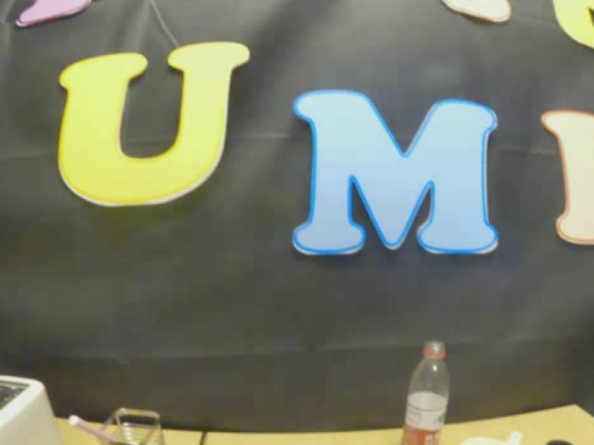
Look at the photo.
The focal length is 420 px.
[request] the depth at point 234,199? Answer in a sentence.
[reply] The depth of point 234,199 is 66 centimetres.
[request] What's the depth to point 145,177? Answer in a sentence.
[reply] The z-distance from the camera to point 145,177 is 65 centimetres.
[request] Say the depth of point 297,54. Answer in a sentence.
[reply] The distance between the lens and point 297,54 is 69 centimetres.
[request] Tell me how far into the scene point 320,201 sits, measured from the camera. Answer in a sentence.
[reply] The distance from the camera to point 320,201 is 68 centimetres.
